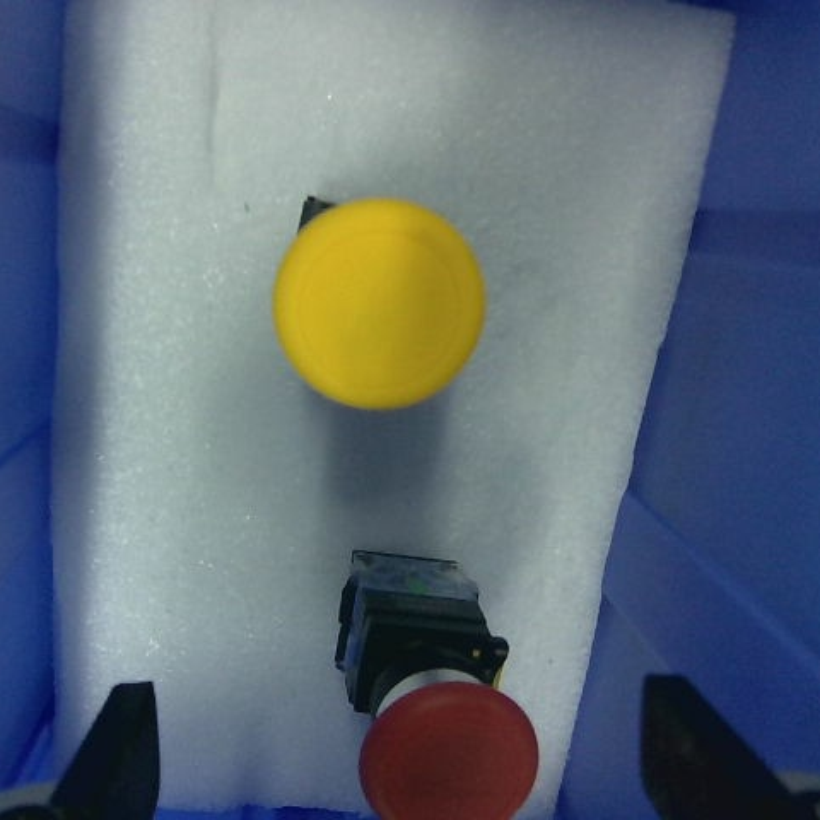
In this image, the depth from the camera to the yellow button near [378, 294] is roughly 13.9 cm.
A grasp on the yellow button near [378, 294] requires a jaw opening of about 3.7 cm.
